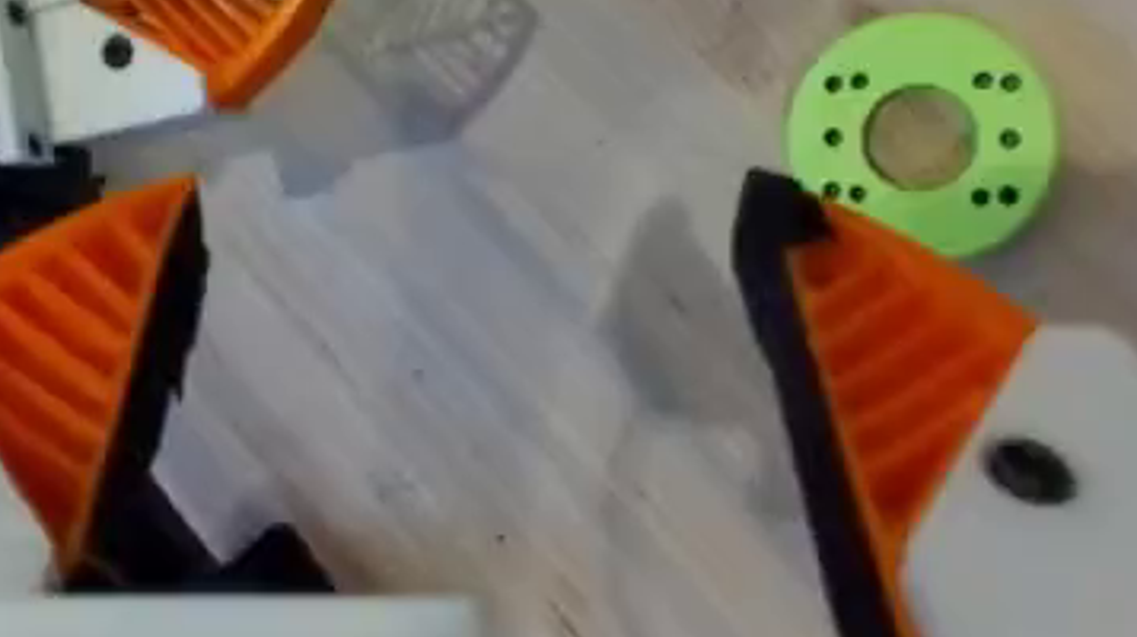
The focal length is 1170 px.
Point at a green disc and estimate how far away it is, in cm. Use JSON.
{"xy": [906, 55], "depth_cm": 40.6}
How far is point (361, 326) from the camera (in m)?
0.502
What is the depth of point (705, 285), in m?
0.450
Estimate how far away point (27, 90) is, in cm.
33.5
